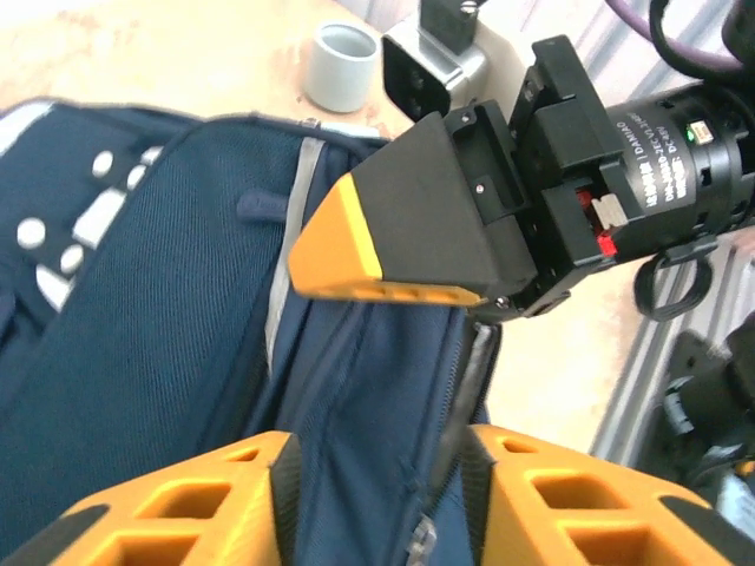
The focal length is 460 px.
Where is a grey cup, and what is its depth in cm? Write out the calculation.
Position in the image: (345, 65)
Edge pixels: (326, 109), (352, 25)
Span in the image = √((352 - 326)² + (109 - 25)²) = 88 px
Physical span ≈ 9.8 cm
Distance from the camera = focal length · physical span / span in the image = 460 · 9.8 / 88 = 51.2 cm
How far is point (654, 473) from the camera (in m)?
0.384
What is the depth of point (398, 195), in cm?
12.9
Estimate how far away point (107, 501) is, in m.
0.066
